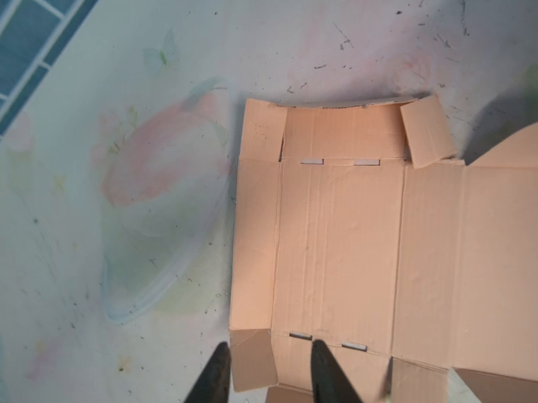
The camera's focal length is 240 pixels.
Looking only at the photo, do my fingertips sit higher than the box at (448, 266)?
no
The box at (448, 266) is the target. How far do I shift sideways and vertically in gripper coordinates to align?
14.0 centimetres right, 2.9 centimetres down
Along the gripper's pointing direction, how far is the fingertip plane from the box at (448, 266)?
8.4 centimetres
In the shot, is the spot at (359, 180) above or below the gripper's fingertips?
above
